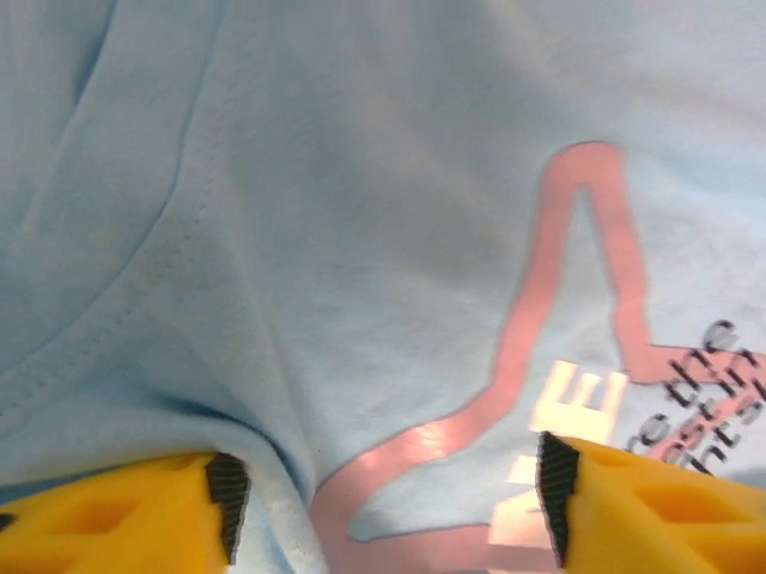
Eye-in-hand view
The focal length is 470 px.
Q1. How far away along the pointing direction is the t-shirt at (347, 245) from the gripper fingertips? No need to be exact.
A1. 3 cm ahead.

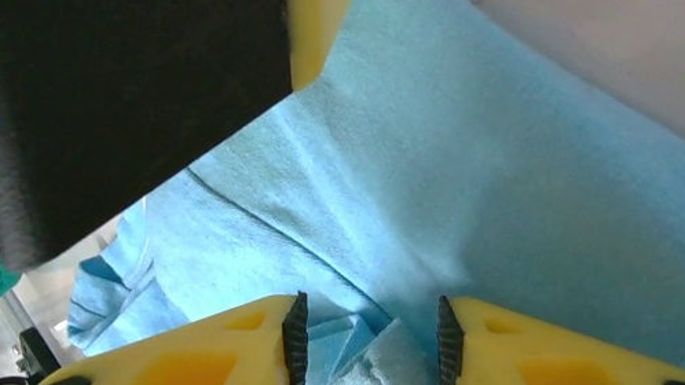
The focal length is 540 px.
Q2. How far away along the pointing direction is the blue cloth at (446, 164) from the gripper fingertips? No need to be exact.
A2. 2 cm ahead.

